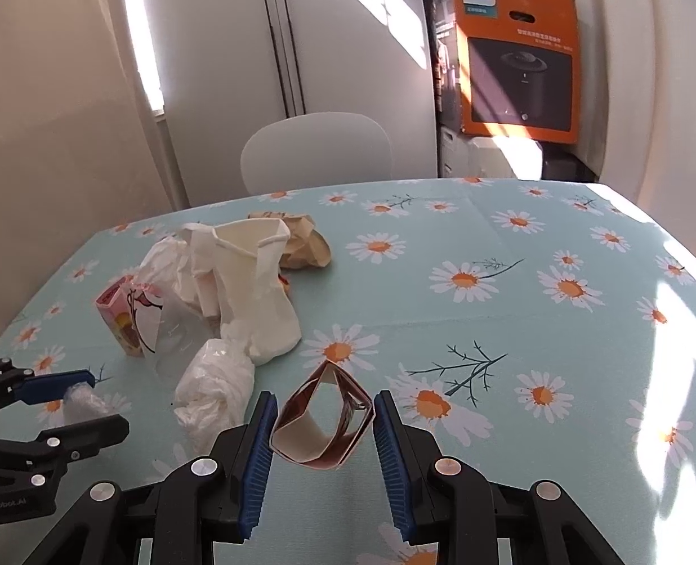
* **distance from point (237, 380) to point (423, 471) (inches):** 5.3
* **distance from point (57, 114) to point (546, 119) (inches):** 49.7
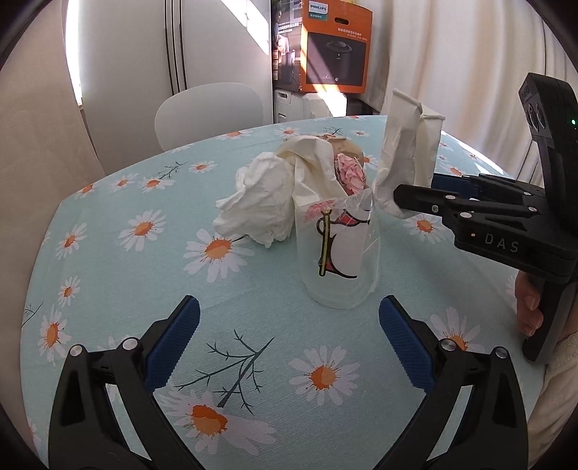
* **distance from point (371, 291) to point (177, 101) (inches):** 31.2
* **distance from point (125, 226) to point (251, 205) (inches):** 6.7
